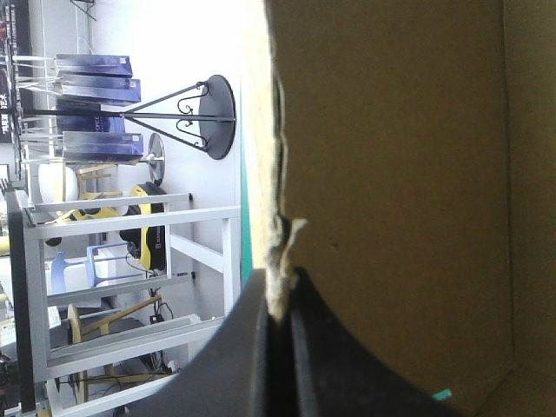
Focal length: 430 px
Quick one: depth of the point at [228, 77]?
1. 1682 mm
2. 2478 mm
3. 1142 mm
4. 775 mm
2
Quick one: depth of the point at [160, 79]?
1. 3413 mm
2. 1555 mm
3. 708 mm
1
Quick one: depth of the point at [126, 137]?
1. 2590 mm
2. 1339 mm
1
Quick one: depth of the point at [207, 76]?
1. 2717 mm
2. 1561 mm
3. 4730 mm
1
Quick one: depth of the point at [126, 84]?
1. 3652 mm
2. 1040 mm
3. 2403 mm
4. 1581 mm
3
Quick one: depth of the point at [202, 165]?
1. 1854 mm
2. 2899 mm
2
